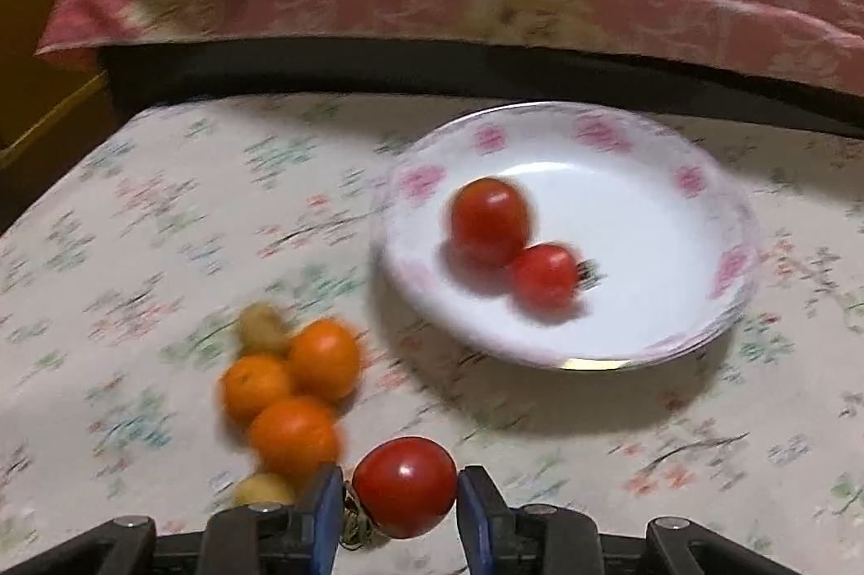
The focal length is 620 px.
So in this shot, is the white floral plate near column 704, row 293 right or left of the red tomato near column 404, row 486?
Right.
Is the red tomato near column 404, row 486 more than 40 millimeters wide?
Nope.
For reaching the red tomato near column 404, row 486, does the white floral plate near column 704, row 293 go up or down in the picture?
Down.
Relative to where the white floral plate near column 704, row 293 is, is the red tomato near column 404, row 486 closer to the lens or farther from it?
Closer.
